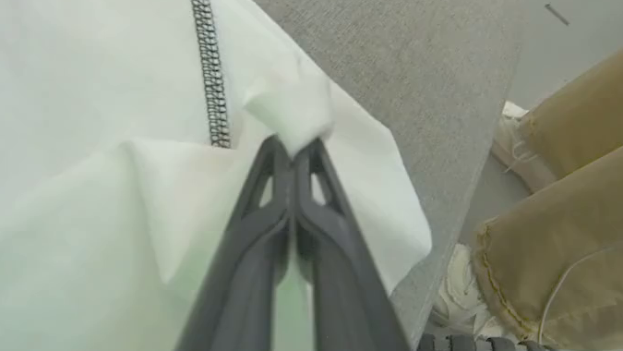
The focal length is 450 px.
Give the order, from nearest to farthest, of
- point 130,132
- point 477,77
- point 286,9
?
point 130,132 < point 286,9 < point 477,77

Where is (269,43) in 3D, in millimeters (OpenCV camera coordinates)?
(-18, -57, 189)

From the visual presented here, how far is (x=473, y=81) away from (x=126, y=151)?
20.6cm

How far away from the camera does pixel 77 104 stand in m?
0.148

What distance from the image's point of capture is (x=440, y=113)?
0.815ft

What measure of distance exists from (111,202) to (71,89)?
0.140 ft

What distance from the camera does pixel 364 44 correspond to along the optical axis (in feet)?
0.772

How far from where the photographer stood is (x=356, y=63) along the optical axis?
0.228 meters

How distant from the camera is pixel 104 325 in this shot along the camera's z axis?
0.137 m

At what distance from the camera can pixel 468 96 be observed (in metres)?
0.265

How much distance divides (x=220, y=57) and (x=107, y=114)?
0.049 metres

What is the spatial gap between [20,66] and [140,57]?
40mm

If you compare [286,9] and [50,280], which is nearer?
[50,280]

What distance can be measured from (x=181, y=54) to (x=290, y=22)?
0.068 m

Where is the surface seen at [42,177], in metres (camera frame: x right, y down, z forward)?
(-0.085, 0.001, 0.138)

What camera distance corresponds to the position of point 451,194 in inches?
9.21

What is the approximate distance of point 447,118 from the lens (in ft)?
0.818

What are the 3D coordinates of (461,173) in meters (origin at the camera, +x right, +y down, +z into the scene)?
(0.077, -0.002, 0.242)

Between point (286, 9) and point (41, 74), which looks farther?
point (286, 9)

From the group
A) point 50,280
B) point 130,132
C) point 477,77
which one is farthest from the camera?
point 477,77

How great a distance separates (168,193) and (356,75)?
120 millimetres

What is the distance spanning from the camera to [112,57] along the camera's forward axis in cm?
15.6
